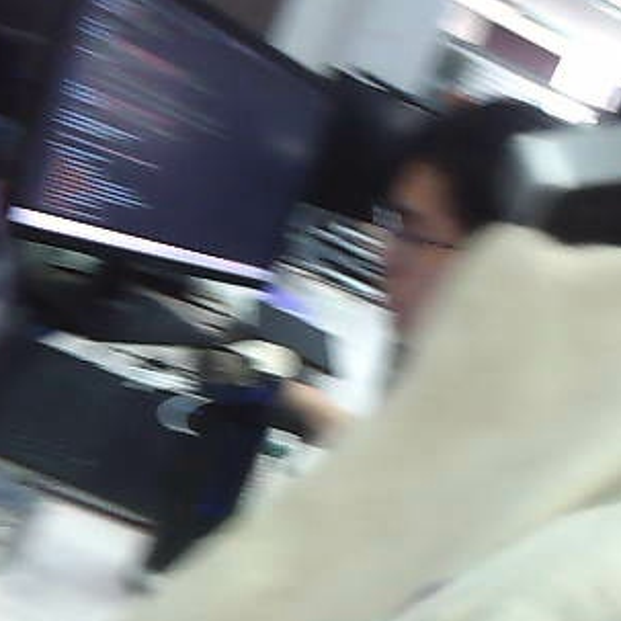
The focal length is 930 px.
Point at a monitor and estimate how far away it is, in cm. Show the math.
Pixel: (175, 136)
Edges: (137, 257), (214, 10)
Span in pixels = √((214 - 137)² + (257 - 10)²) = 259 px
Physical span ≈ 36.9 cm
Distance = focal length × physical span / span in pixels = 930 × 36.9 / 259 = 132.5 cm
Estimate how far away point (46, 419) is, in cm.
104.6
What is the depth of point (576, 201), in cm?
22.7
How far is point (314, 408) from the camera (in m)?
1.395
